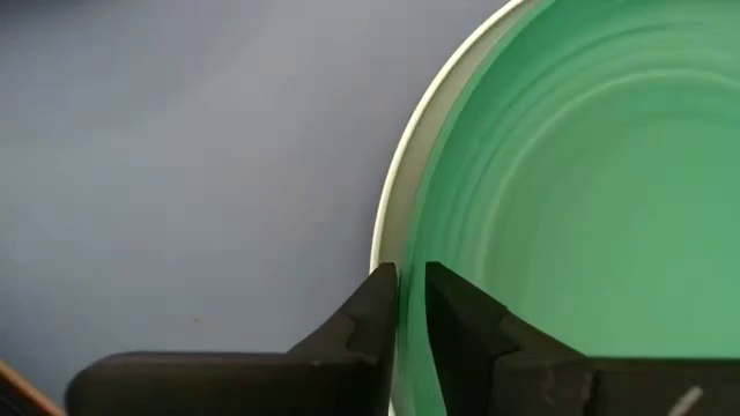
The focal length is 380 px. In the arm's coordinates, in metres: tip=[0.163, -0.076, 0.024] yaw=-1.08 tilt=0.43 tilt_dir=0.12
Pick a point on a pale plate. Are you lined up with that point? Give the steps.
Pale plate: pixel (393, 220)
Where the gripper would land: (383, 265)
Error right in the image ≈ -0.001 m
Error up in the image ≈ 0.017 m
Image right, in the arm's axes = (cos(yaw), sin(yaw)) = (cos(-1.08), sin(-1.08)) = (0.471, -0.882)
Image up, in the arm's axes = (-sin(yaw), cos(yaw)) = (0.882, 0.471)
Move = error right · image right + error up · image up = -0.001 · (0.471, -0.882) + 0.017 · (0.882, 0.471) = (0.015, 0.009) m
New position = tip + move = (0.163, -0.076) + (0.015, 0.009) = (0.178, -0.067) m
Distance to move = √(0.015² + 0.009²) = 0.017 m
Lined up (within 0.02 m)? 0.017 < 0.02, so yes
